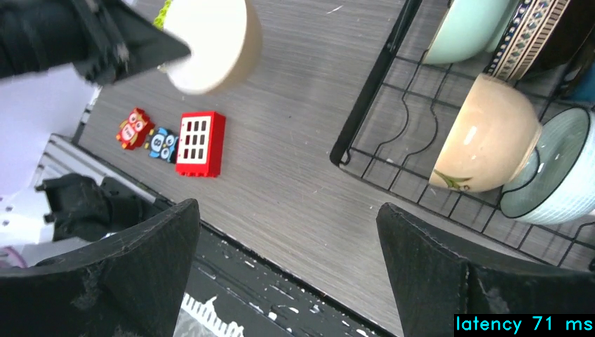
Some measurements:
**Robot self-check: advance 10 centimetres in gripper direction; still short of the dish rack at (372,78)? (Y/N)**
Y.

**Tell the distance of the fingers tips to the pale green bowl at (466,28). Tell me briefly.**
26.1 centimetres away.

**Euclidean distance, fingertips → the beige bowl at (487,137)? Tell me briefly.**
19.4 centimetres in a straight line.

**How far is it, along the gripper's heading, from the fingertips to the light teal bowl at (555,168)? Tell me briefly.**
The light teal bowl at (555,168) is 8.7 centimetres ahead.

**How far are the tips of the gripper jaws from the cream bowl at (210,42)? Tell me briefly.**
Distance is 23.9 centimetres.

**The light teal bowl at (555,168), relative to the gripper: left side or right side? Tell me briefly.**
My answer: right.

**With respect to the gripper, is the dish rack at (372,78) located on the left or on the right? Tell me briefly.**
Right, as far as I can tell.

